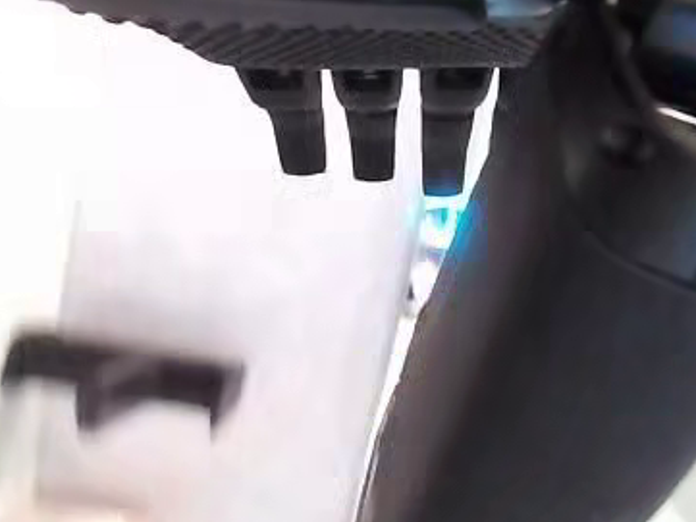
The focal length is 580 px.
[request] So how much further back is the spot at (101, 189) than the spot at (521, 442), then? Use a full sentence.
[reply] The offset in depth of the spot at (101, 189) relative to the spot at (521, 442) is 47.5 centimetres.
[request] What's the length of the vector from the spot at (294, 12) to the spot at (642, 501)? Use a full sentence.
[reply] The direct distance between the spot at (294, 12) and the spot at (642, 501) works out to 7.5 centimetres.
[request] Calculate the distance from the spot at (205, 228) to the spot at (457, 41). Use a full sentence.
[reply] In the real scene, the spot at (205, 228) and the spot at (457, 41) are separated by 51.8 centimetres, point to point.
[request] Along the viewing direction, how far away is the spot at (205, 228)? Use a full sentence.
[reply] Seen from the camera, the spot at (205, 228) lies at a depth of 57.1 centimetres.
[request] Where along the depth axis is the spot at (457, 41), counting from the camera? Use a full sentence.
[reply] The camera sees the spot at (457, 41) at a depth of 7.5 centimetres.
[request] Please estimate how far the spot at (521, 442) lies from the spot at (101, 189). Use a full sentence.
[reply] A straight line from the spot at (521, 442) to the spot at (101, 189) would be 53.6 centimetres long.
